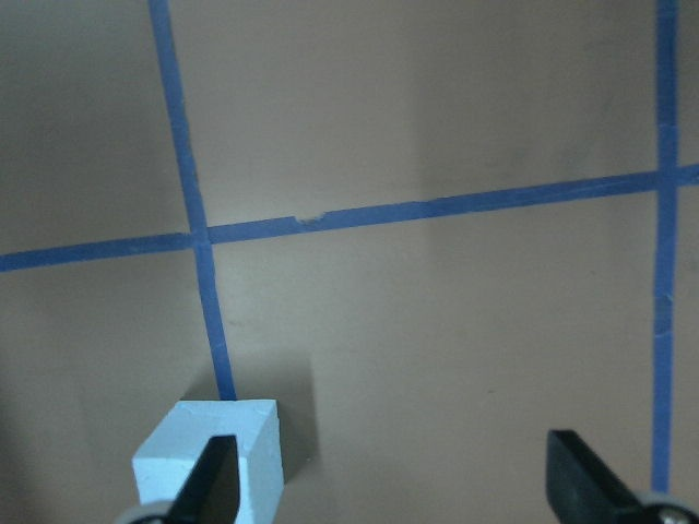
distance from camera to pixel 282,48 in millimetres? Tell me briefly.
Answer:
I'd estimate 253 millimetres.
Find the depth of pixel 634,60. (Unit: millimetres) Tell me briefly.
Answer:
Pixel 634,60 sits about 240 millimetres away.
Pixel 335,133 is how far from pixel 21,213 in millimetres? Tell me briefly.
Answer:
About 185 millimetres.
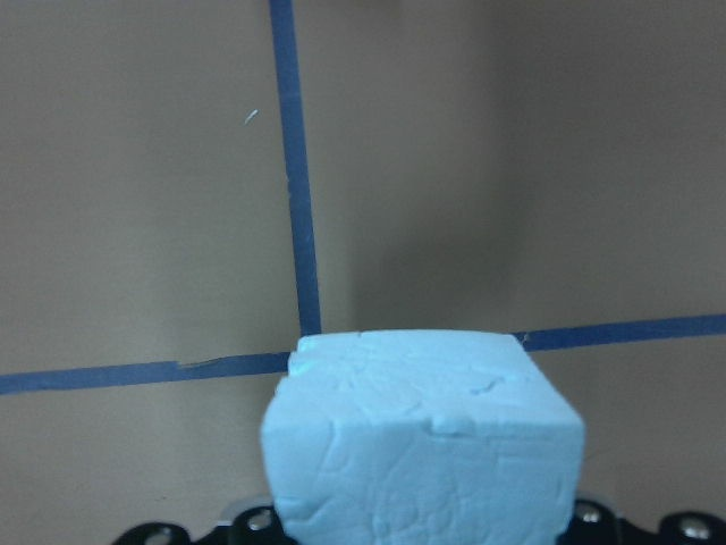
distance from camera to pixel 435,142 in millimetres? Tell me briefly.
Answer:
I'd estimate 238 millimetres.
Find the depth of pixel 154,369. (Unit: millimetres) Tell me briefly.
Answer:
Pixel 154,369 sits about 250 millimetres away.
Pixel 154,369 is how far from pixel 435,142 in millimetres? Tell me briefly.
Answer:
About 168 millimetres.
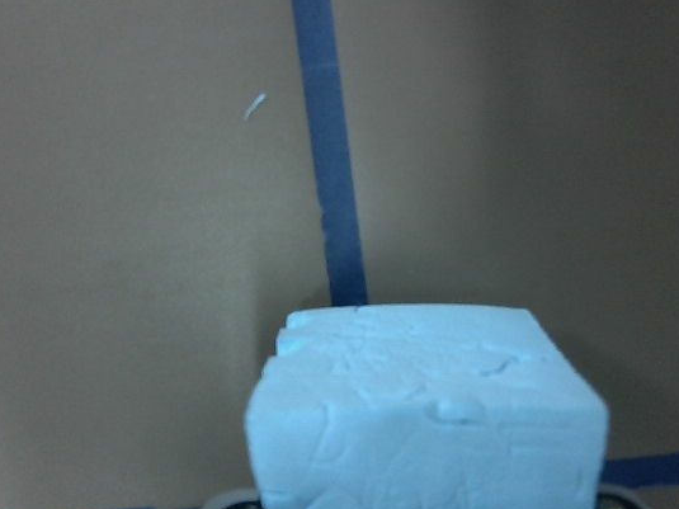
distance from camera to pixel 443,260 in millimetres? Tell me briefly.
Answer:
I'd estimate 159 millimetres.
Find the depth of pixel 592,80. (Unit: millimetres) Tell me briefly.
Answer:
Pixel 592,80 sits about 149 millimetres away.
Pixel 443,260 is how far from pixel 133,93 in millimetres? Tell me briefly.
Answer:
About 93 millimetres.
